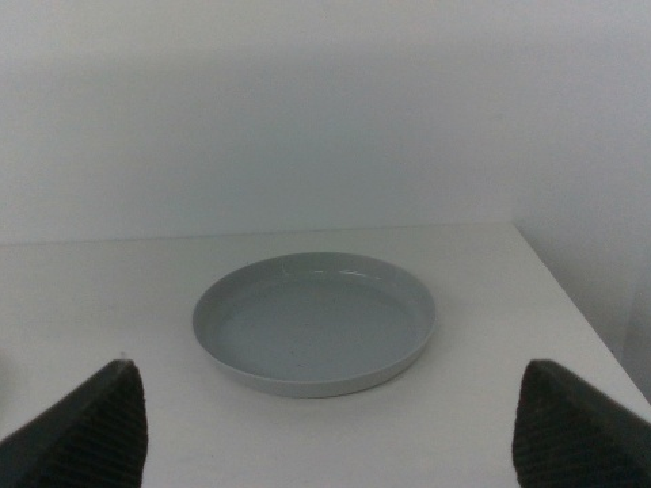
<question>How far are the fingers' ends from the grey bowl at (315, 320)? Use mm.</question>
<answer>374</answer>
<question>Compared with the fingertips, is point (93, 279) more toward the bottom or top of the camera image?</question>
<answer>top</answer>
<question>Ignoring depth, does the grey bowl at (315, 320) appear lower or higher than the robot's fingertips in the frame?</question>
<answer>higher</answer>
